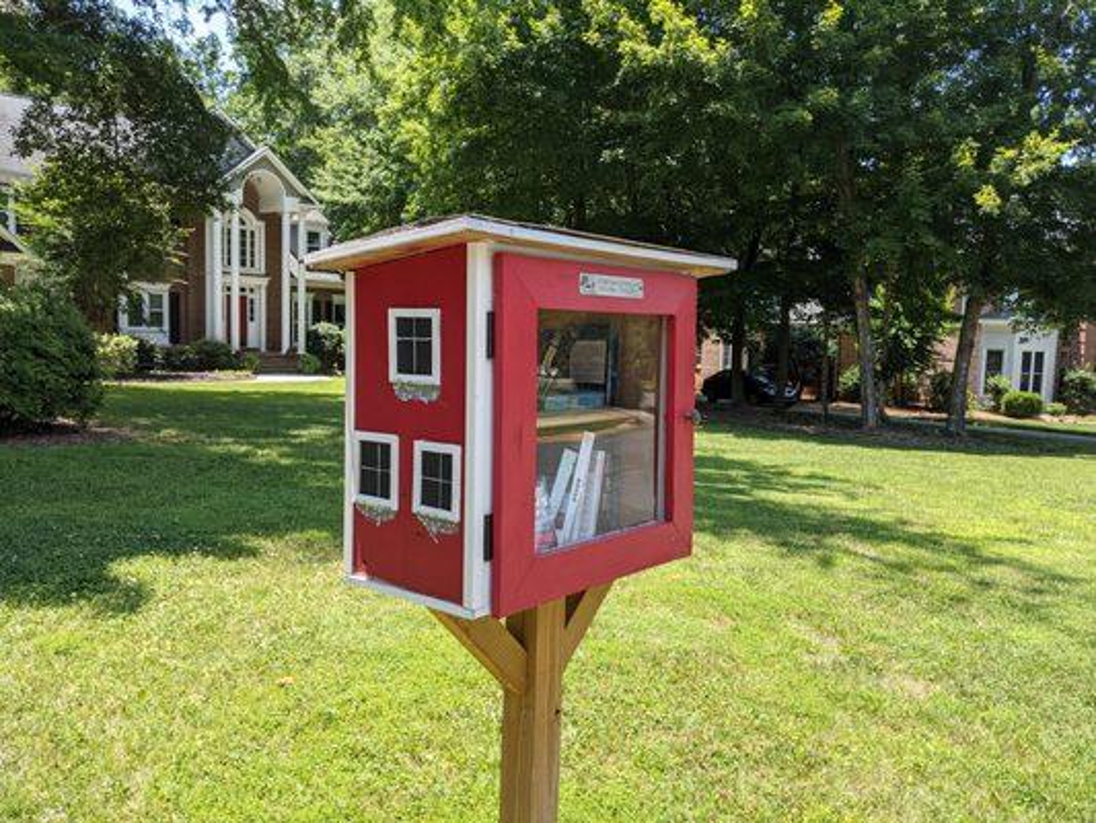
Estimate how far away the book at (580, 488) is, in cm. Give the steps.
Opposite edges: (588, 431), (567, 545)
Physical size ≈ 28.3 cm
Apparent size = √((588 − 567)² + (545 − 431)²) = 116 px
Focal length ≈ 870 px
Depth = focal length × physical size ÷ apparent size = 870 × 28.3 ÷ 116 = 212.2 cm
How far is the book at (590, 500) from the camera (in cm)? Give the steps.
Opposite edges: (600, 450), (586, 540)
Physical size ≈ 22.9 cm
Apparent size = √((600 − 586)² + (540 − 450)²) = 91 px
Depth = focal length × physical size ÷ apparent size = 870 × 22.9 ÷ 91 = 218.9 cm
